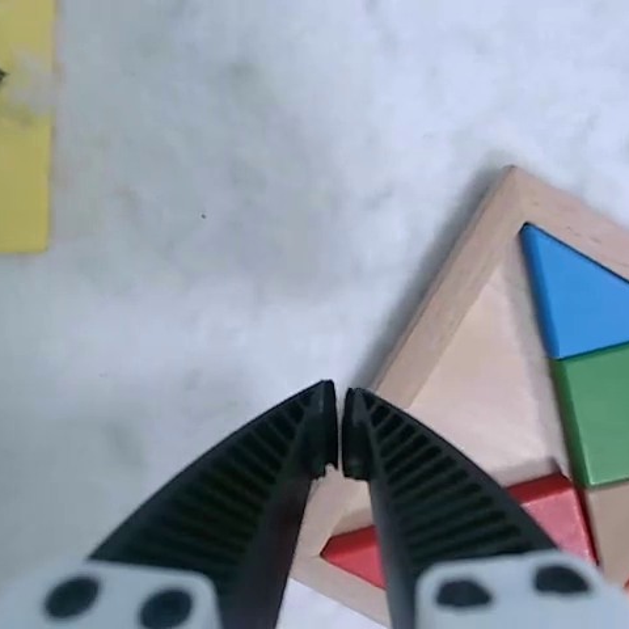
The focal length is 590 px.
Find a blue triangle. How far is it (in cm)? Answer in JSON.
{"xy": [590, 308], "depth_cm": 14.3}
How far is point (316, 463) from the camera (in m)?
0.12
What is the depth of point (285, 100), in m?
0.14
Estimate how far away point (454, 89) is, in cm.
14.3
